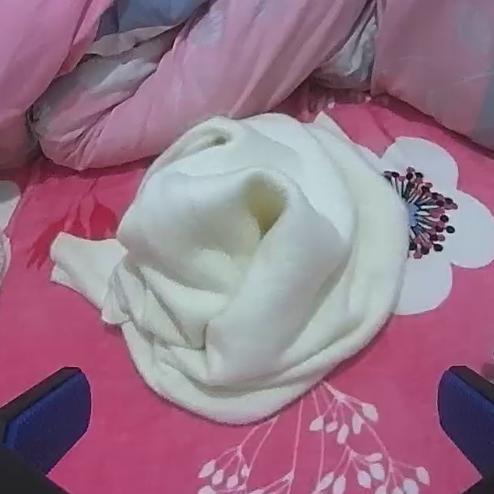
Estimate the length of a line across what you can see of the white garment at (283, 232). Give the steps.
Real size ≈ 33.9 cm
Edges: (132, 355), (369, 163)
Size in the image = √((369 − 132)² + (355 − 163)²) = 305 px
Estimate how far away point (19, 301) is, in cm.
65.9
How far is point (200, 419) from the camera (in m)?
0.560
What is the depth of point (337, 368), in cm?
58.3
